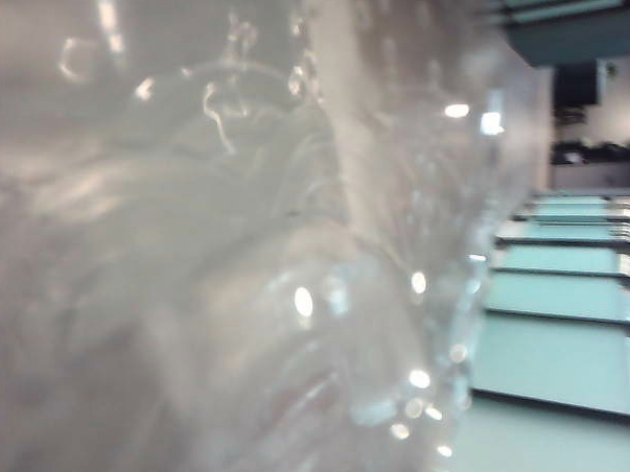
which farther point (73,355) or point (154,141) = Point (154,141).
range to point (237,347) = 9.0 in.
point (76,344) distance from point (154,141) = 3.1 in.
